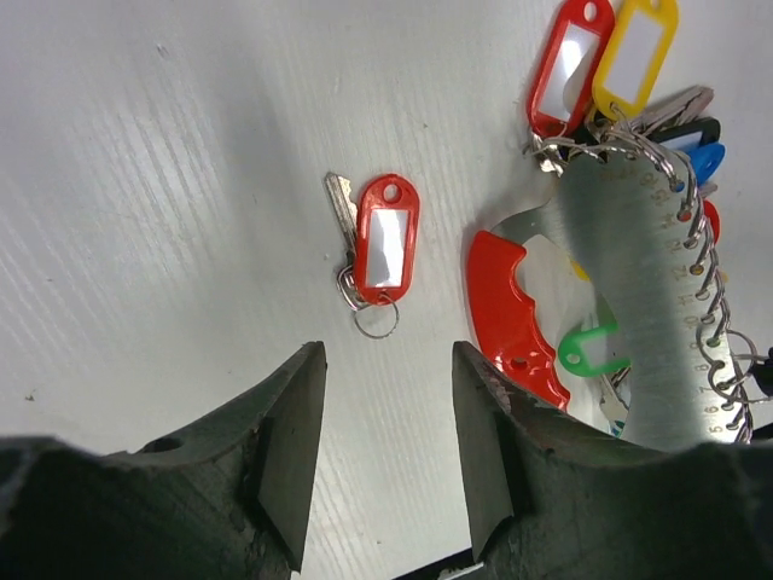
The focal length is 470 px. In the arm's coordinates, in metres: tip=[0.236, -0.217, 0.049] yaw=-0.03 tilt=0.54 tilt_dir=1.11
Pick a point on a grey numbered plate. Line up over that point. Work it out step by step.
Grey numbered plate: at (610, 214)
Going straight down, the gripper lands at: (364, 304)
Offset right in the picture ≈ 0.081 m
Offset up in the picture ≈ 0.037 m
Picture right, in the arm's axes = (cos(yaw), sin(yaw)) = (cos(-0.03), sin(-0.03)) = (1.000, -0.030)
Picture up, in the arm's axes = (-sin(yaw), cos(yaw)) = (0.030, 1.000)
Move = offset right · picture right + offset up · picture up = 0.081 · (1.000, -0.030) + 0.037 · (0.030, 1.000) = (0.082, 0.035) m
Goal = tip + move = (0.236, -0.217) + (0.082, 0.035) = (0.318, -0.182) m
Distance to move = √(0.082² + 0.035²) = 0.089 m
Lined up before moving (within 0.02 m)? 0.089 ≥ 0.02, so no
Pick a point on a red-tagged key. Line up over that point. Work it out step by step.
Red-tagged key: at (388, 214)
Going straight down, the gripper lands at: (364, 304)
Offset right in the picture ≈ 0.010 m
Offset up in the picture ≈ 0.035 m
Picture right, in the arm's axes = (cos(yaw), sin(yaw)) = (cos(-0.03), sin(-0.03)) = (1.000, -0.030)
Picture up, in the arm's axes = (-sin(yaw), cos(yaw)) = (0.030, 1.000)
Move = offset right · picture right + offset up · picture up = 0.010 · (1.000, -0.030) + 0.035 · (0.030, 1.000) = (0.011, 0.035) m
Goal = tip + move = (0.236, -0.217) + (0.011, 0.035) = (0.247, -0.182) m
Distance to move = √(0.011² + 0.035²) = 0.037 m
Lined up before moving (within 0.02 m)? 0.037 ≥ 0.02, so no
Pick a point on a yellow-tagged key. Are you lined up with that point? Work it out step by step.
Yellow-tagged key: at (645, 29)
Going straight down, the gripper lands at: (364, 304)
Offset right in the picture ≈ 0.105 m
Offset up in the picture ≈ 0.097 m
Picture right, in the arm's axes = (cos(yaw), sin(yaw)) = (cos(-0.03), sin(-0.03)) = (1.000, -0.030)
Picture up, in the arm's axes = (-sin(yaw), cos(yaw)) = (0.030, 1.000)
Move = offset right · picture right + offset up · picture up = 0.105 · (1.000, -0.030) + 0.097 · (0.030, 1.000) = (0.108, 0.094) m
Goal = tip + move = (0.236, -0.217) + (0.108, 0.094) = (0.344, -0.123) m
Distance to move = √(0.108² + 0.094²) = 0.143 m
Lined up (within 0.02 m)? 0.143 ≥ 0.02, so no
